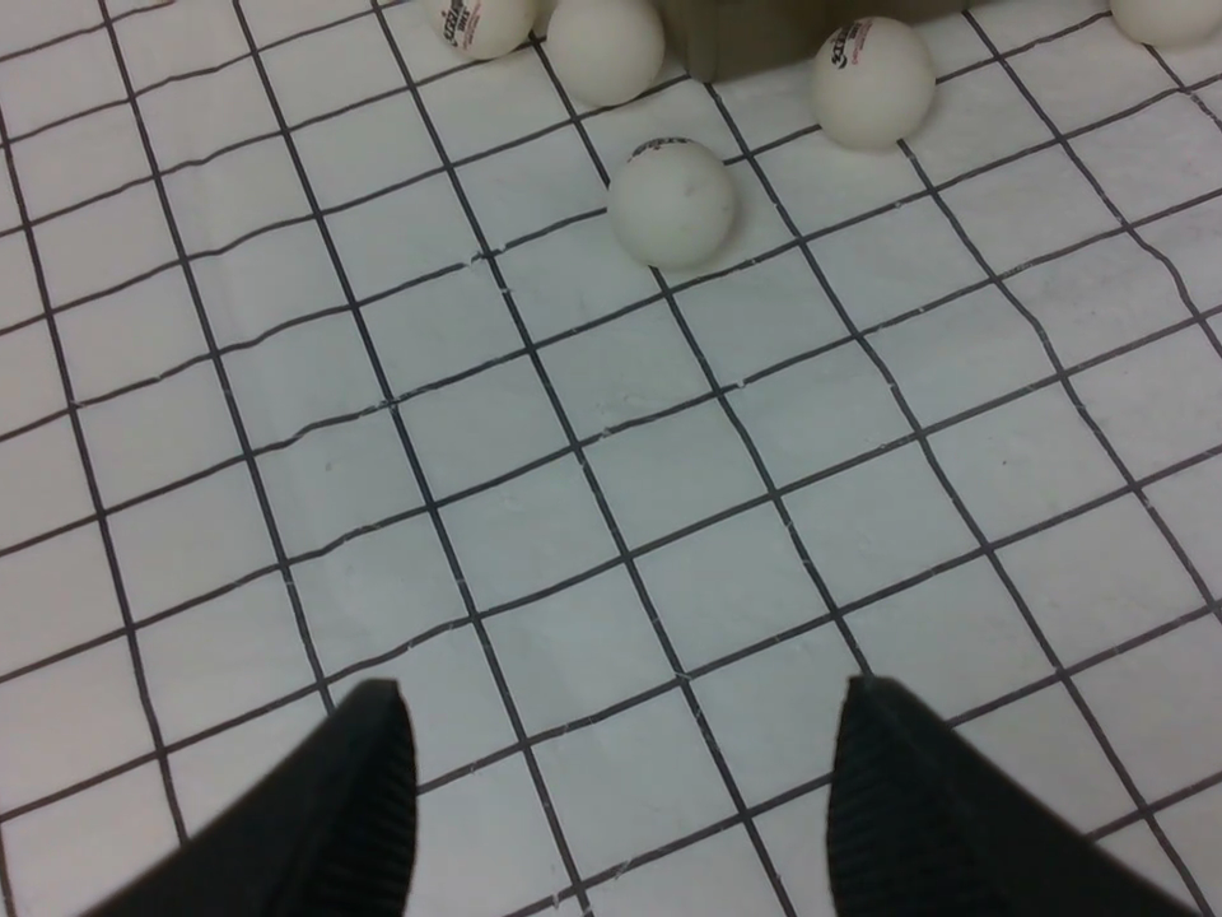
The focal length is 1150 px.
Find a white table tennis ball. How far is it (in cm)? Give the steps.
Location: (871, 68)
Endpoints: (812, 84), (934, 84)
Apparent span = 934 − 812 = 122 px
Actual span ≈ 3.8 cm
Depth = focal length × actual span ÷ apparent span = 1150 × 3.8 ÷ 122 = 35.8 cm
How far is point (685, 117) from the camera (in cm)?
40.2
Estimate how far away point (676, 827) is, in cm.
30.7
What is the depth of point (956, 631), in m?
0.324
